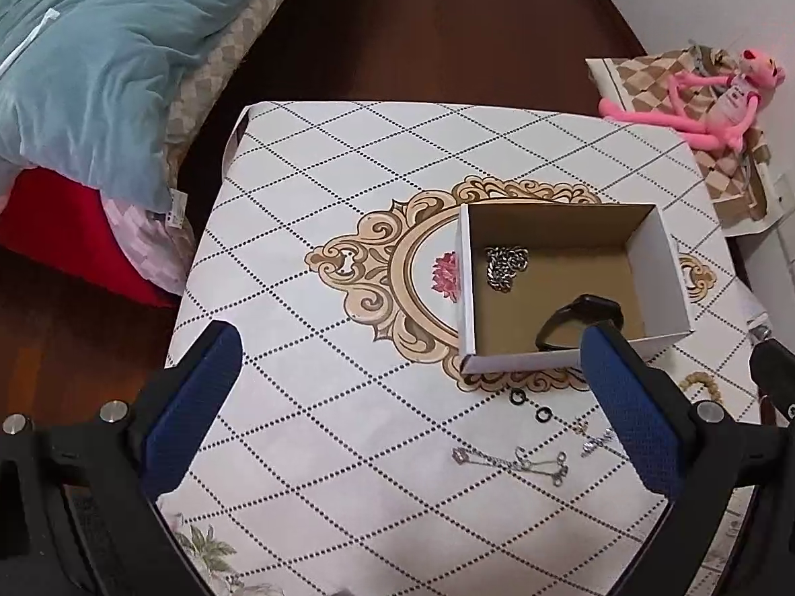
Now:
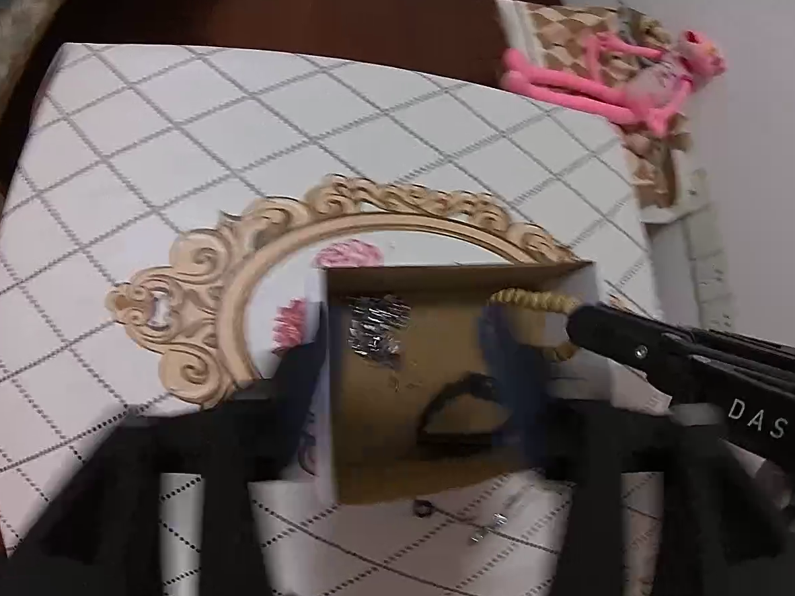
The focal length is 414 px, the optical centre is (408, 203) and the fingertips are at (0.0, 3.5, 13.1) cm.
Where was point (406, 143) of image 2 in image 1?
[519, 155]
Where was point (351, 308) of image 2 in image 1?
[488, 256]
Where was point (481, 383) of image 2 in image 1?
[582, 300]
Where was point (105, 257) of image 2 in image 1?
[304, 231]
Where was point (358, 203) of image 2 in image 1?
[489, 192]
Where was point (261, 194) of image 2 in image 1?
[420, 188]
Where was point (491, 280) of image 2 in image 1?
[585, 228]
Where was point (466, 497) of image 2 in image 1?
[578, 407]
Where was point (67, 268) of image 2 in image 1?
[271, 238]
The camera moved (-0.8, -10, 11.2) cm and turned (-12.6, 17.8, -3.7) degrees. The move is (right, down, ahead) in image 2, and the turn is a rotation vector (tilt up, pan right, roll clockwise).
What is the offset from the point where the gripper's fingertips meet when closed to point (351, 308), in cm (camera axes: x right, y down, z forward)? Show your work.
Same point in image 1: (488, 256)
Lens distortion: small
Without the rotation = (488, 256) rotated by (12.6, -17.8, 3.7) degrees = (357, 165)
Parallax in y = 165 - 308 = -143 px
Pixels from centre = 165 - 203 = -38 px
Depth = (focal length * move down - pixels from centre * move ahead) / parallax = (414 * (-10) - (-38) * 11.2) / (-143) = (-4140 - (-425.6)) / (-143) = -3714.4 / (-143) = 26.0 cm
Right of the camera: about -3.7 cm
Down from the camera: about 6.8 cm
From the fingertips = (right, down, depth) - fingertips = (-3.7, 6.8, 26.0) - (0.0, 3.5, 13.1) = (-3.7, 3.3, 12.9) cm
Between the fingers? no
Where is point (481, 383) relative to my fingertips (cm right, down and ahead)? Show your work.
Same point in image 1: (582, 300)
Lens distortion: significant, but it mostly cancels in the depth
Without the rotation = (582, 300) rotated by (12.6, -17.8, 3.7) degrees = (438, 209)
Parallax in y = 209 - 383 = -174 px
Pixels from centre = 209 - 203 = 6 px
Depth = (focal length * move down - pixels from centre * move ahead) / parallax = (414 * (-10) - 6 * 11.2) / (-174) = (-4140 - 67.2) / (-174) = -4207.2 / (-174) = 24.2 cm
Right of the camera: about 4.6 cm
Down from the camera: about 11.4 cm
From the fingertips = (right, down, depth) - fingertips = (4.6, 11.4, 24.2) - (0.0, 3.5, 13.1) = (4.6, 7.9, 11.1) cm
Between the fingers? no
